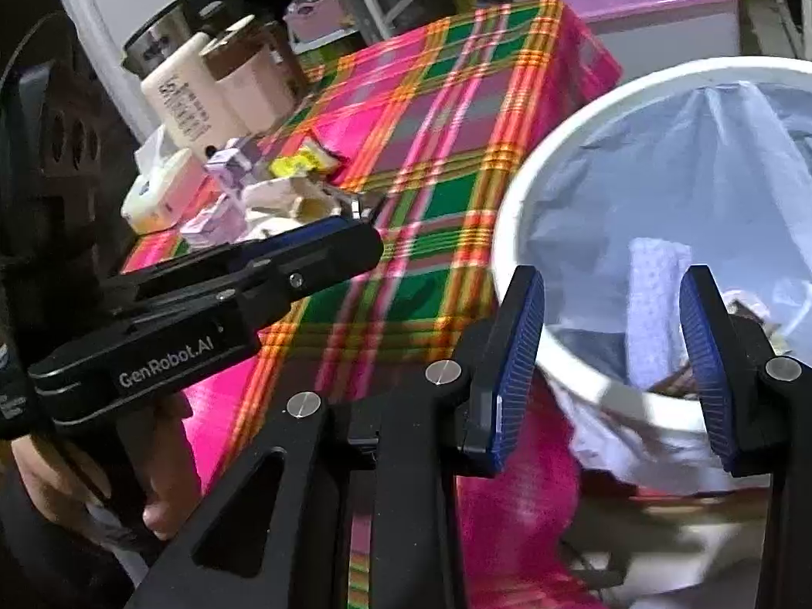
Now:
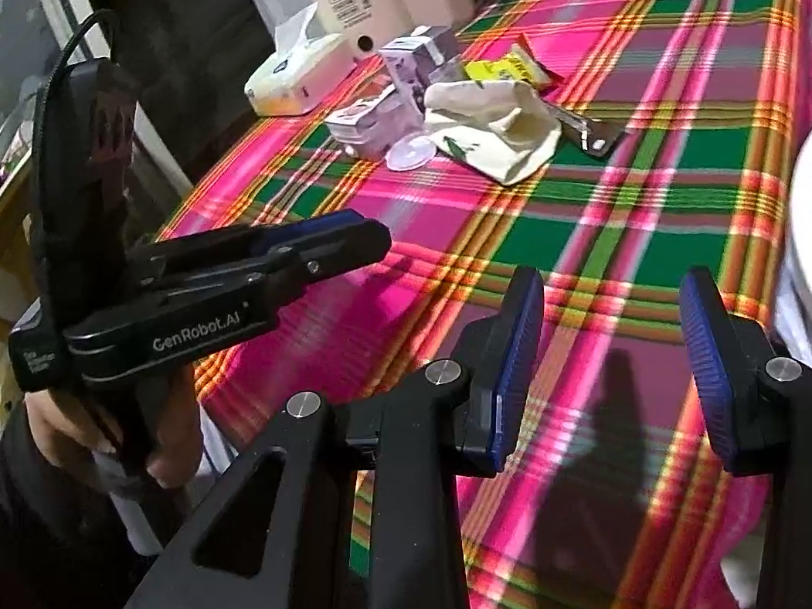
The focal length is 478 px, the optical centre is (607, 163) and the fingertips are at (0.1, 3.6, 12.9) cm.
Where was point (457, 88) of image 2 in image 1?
[259, 188]
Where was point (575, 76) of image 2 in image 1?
[359, 154]
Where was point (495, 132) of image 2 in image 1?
[293, 218]
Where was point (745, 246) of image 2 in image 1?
[463, 275]
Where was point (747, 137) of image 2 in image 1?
[475, 181]
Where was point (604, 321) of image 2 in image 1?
[367, 354]
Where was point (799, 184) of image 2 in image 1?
[504, 214]
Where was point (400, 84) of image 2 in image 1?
[228, 190]
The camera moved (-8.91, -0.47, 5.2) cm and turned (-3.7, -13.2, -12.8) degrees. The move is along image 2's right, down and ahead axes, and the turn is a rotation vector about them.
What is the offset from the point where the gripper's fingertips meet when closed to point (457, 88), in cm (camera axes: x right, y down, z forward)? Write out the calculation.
Match in image 1: (259, 188)
Lens distortion: too large to triangulate
Estimated depth ~ 27.6 cm
Right of the camera ~ -9.0 cm
Down from the camera ~ -4.5 cm
Offset = (right, down, depth) - fingertips = (-9.0, -4.5, 27.6) - (0.1, 3.6, 12.9) = (-9.1, -8.1, 14.7) cm
Between the fingers? no
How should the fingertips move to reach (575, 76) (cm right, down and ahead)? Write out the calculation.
Match in image 1: (359, 154)
Lens distortion: too large to triangulate
Estimated depth ~ 35.2 cm
Right of the camera = (x - centre x) * depth / focal length = (575 - 607) * 35.2 / 478 = -2.4 cm
Down from the camera = (y - centre y) * depth / focal length = (76 - 163) * 35.2 / 478 = -6.4 cm
Offset = (right, down, depth) - fingertips = (-2.4, -6.4, 35.2) - (0.1, 3.6, 12.9) = (-2.5, -10.0, 22.3) cm
Between the fingers? no
